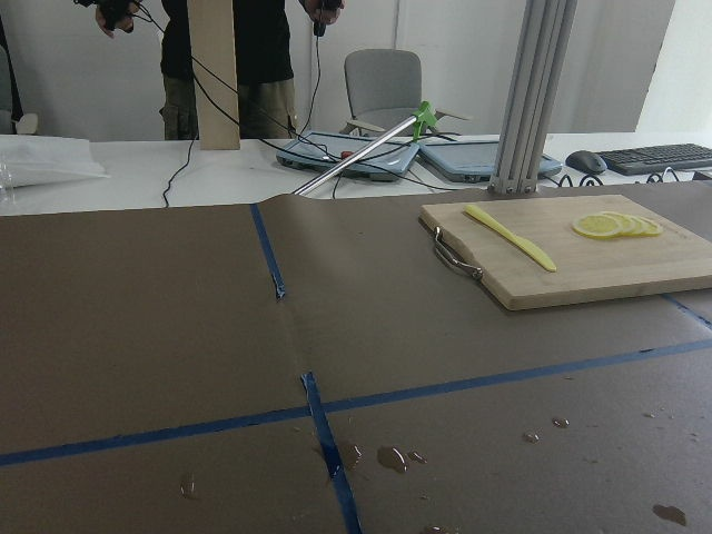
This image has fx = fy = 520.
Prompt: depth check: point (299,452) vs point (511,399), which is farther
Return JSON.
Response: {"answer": "point (511,399)"}

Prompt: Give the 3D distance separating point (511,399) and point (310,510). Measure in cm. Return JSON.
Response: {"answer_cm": 17.7}

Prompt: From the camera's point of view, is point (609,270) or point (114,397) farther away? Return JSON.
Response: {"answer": "point (609,270)"}

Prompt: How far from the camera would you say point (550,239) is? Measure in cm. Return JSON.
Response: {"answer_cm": 61.7}

